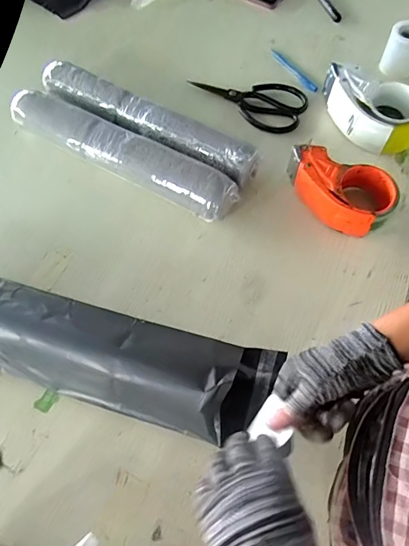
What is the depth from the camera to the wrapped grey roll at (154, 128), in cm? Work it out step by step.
Edges: (46, 67), (254, 170)
Real size across the line of sight ~ 36.9 cm
Size in pixels = sqrt((254 - 46)**2 + (170 - 67)**2) = 232 px
Focal length ~ 400 px
Distance from the camera = focal length * real size / size in pixels = 400 * 36.9 / 232 = 63.6 cm
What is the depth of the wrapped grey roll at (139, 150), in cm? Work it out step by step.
Edges: (14, 97), (233, 206)
Real size across the line of sight ~ 38.1 cm
Size in pixels = sqrt((233 - 14)**2 + (206 - 97)**2) = 245 px
Distance from the camera = focal length * real size / size in pixels = 400 * 38.1 / 245 = 62.2 cm
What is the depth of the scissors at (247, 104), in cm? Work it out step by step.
Edges: (194, 86), (299, 89)
Real size across the line of sight ~ 18.1 cm
Size in pixels = sqrt((299 - 194)**2 + (89 - 86)**2) = 105 px
Distance from the camera = focal length * real size / size in pixels = 400 * 18.1 / 105 = 69.0 cm
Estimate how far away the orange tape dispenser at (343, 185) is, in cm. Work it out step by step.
Edges: (287, 167), (396, 207)
Real size across the line of sight ~ 16.4 cm
Size in pixels = sqrt((396 - 287)**2 + (207 - 167)**2) = 116 px
Distance from the camera = focal length * real size / size in pixels = 400 * 16.4 / 116 = 56.6 cm
